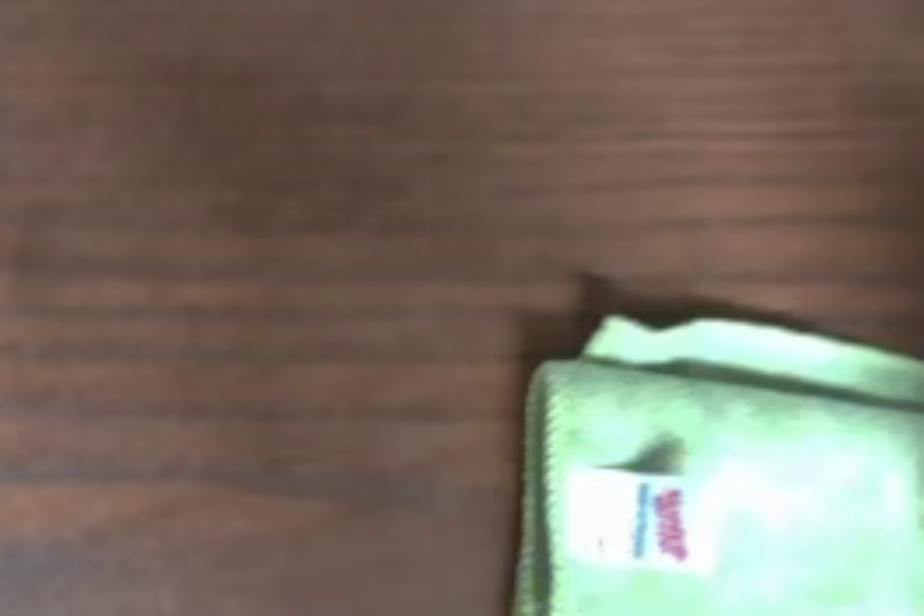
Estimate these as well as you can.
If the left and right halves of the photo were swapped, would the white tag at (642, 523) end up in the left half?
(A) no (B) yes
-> B
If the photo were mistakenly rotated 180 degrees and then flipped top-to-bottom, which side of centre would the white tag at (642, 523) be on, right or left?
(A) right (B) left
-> B
